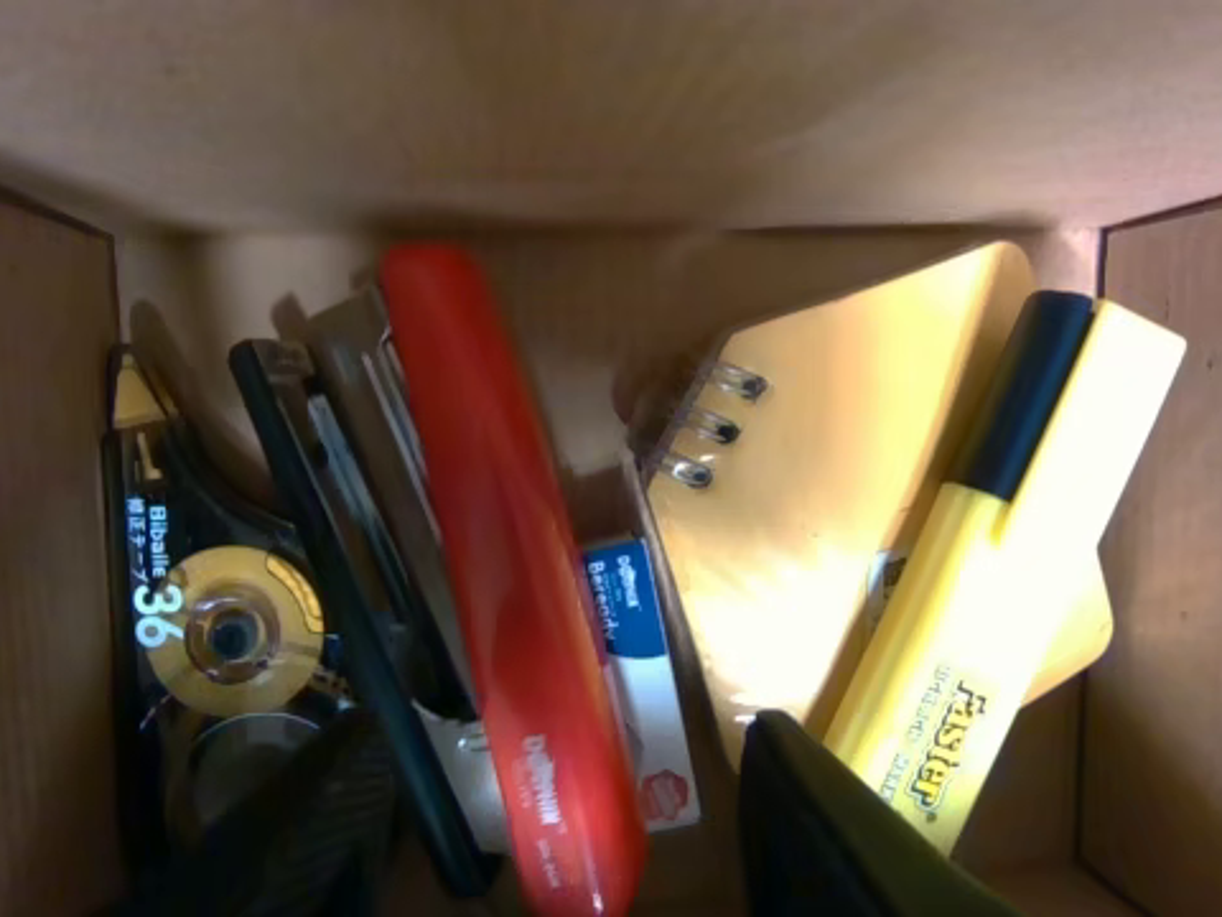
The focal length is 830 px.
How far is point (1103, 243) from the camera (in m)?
0.16
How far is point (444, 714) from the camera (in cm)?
12.3
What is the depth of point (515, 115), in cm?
8.6
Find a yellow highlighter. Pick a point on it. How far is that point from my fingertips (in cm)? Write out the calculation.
Where the fingertips would meet: pixel (552, 752), depth ≈ 9.5 cm
Yellow highlighter: pixel (1029, 492), depth ≈ 12.4 cm
Forward = object depth - fingertip depth = 12.4 - 9.5 = 2.9 cm
Right of the fingertips ≈ 7.1 cm
Down from the fingertips ≈ -2.9 cm
Distance = sqrt(forward^2 + right^2 + down^2) = sqrt(2.9^2 + 7.1^2 + (-2.9)^2) = 8.2 cm
